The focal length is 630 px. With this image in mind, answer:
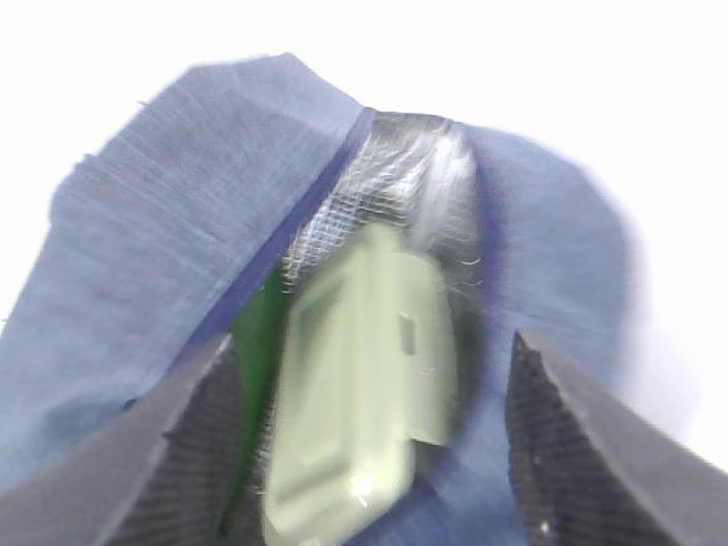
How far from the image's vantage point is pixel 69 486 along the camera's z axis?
74 mm

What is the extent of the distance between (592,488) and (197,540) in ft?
0.19

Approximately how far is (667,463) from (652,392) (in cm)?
13.0

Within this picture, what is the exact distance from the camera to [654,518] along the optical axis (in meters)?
0.07

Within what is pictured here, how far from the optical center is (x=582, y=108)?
0.24 meters

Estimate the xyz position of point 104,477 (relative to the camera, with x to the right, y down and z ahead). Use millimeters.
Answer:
(-30, 24, 76)

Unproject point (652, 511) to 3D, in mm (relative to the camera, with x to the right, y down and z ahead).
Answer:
(30, 24, 67)

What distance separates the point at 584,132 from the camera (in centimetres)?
24.1

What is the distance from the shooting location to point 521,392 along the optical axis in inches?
4.33

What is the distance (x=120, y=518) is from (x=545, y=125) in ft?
0.77

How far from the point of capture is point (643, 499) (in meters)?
0.07

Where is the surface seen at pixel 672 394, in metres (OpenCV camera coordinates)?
(0.091, 0.036, 0.189)

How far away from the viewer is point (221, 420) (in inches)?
4.31

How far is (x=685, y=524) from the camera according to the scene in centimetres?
6.4

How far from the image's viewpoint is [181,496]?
0.302 feet

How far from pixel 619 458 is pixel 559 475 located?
0.058ft

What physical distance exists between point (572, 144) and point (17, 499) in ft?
0.73

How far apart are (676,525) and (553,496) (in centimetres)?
3.5
